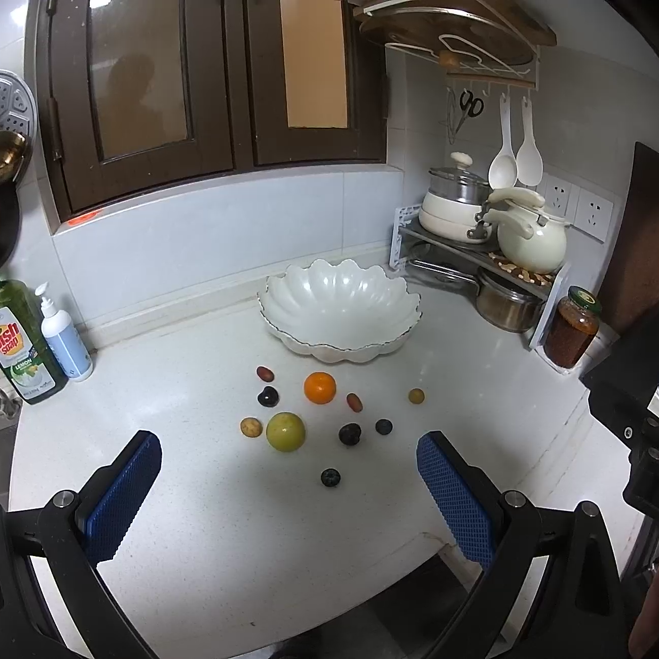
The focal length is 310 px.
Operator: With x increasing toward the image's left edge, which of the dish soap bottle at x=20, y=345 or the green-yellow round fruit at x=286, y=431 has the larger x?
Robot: the dish soap bottle
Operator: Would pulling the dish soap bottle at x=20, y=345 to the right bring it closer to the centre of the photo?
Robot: yes
